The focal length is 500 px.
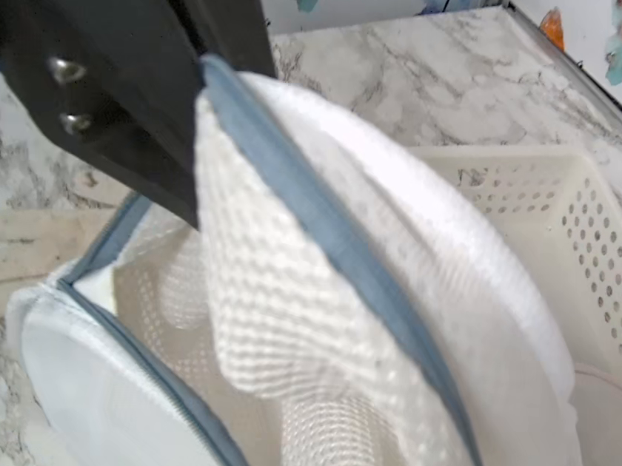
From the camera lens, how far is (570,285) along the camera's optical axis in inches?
16.30

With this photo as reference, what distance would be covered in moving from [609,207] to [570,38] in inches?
15.52

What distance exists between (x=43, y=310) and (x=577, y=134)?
1.858 ft

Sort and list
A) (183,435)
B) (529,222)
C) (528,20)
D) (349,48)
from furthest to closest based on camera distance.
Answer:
(528,20) > (349,48) > (529,222) > (183,435)

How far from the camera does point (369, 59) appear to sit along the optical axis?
2.085 ft

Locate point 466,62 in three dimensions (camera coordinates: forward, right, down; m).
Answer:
(0.637, 0.202, -0.199)

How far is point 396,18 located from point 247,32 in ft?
2.368

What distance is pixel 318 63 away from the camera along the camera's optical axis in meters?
0.626

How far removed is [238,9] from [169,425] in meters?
0.110

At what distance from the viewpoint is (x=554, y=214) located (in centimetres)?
44.5

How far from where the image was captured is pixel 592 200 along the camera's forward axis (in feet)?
1.312

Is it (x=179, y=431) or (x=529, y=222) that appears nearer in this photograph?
(x=179, y=431)

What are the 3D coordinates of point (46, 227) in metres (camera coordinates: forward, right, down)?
(0.463, -0.213, 0.001)

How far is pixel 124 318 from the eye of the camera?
0.159m

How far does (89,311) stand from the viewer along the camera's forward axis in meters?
0.161

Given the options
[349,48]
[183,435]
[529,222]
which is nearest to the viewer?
[183,435]

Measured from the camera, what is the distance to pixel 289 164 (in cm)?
8.4

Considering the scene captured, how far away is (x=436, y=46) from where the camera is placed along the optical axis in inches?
25.84

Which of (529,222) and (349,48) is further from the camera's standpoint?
(349,48)

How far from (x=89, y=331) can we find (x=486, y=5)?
30.93 inches

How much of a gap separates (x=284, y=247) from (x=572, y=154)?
1.351ft

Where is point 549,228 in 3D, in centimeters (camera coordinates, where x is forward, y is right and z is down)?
(45.0, 23.0, -0.4)

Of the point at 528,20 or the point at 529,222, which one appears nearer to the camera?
the point at 529,222
